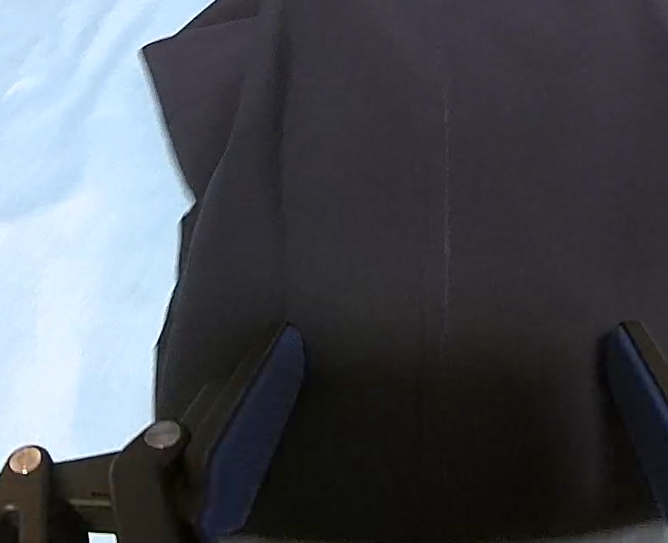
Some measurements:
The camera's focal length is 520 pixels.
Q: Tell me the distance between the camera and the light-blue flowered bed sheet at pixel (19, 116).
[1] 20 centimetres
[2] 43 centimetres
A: [1]
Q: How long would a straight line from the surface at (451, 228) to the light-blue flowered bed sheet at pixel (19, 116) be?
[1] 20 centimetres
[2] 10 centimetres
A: [1]
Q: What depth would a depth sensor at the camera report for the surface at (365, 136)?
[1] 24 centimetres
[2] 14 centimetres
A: [2]
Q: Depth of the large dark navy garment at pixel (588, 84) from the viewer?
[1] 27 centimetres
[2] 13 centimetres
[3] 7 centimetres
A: [2]
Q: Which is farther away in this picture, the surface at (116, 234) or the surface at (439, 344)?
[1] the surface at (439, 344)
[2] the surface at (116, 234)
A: [2]
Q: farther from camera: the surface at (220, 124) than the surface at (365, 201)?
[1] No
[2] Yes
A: [2]
